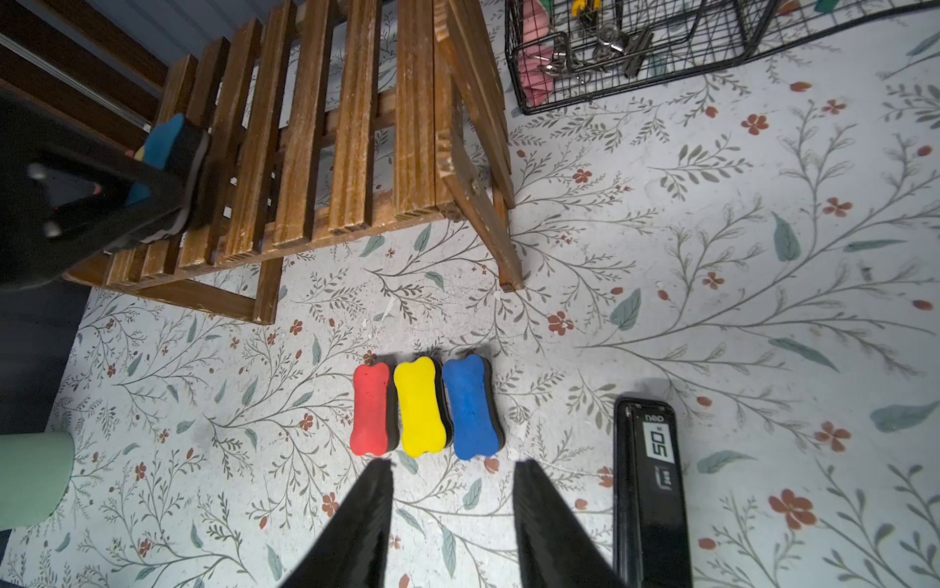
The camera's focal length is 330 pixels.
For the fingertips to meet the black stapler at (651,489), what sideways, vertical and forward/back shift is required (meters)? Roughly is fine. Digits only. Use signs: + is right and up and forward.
0.11, -0.09, 0.06
